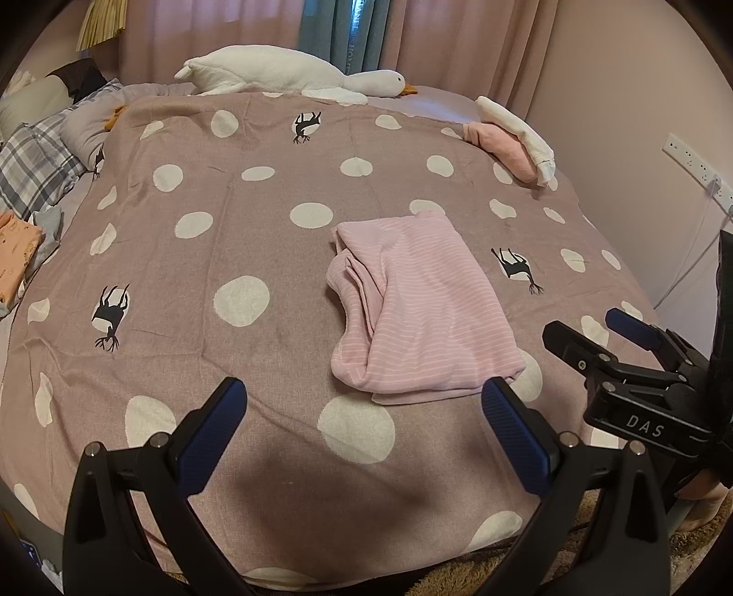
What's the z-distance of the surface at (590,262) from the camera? 48 centimeters.
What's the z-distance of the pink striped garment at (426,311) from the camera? 28 centimeters.
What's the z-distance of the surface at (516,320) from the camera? 34 centimeters.
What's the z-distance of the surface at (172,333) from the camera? 25 centimeters.
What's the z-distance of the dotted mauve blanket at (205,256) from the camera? 33 centimeters.
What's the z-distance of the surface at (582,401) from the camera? 26 centimeters.
